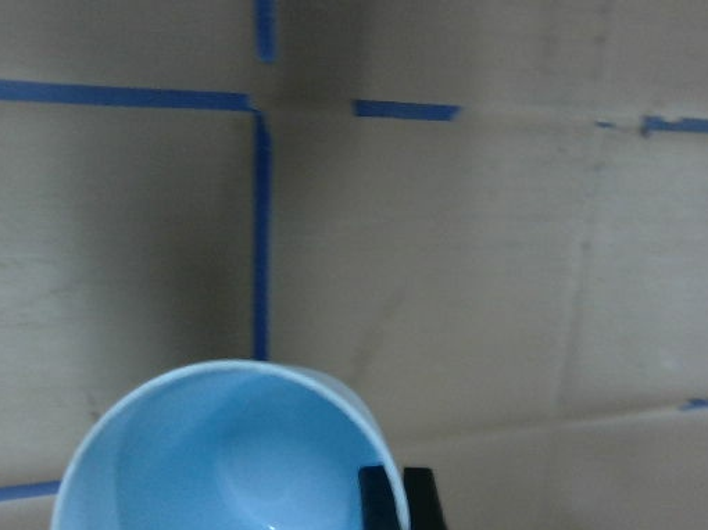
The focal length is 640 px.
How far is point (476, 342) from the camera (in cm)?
47.5
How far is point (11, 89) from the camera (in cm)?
33.1
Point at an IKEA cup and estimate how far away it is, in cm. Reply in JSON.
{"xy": [221, 466], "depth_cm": 20.3}
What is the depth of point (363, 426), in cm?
15.6
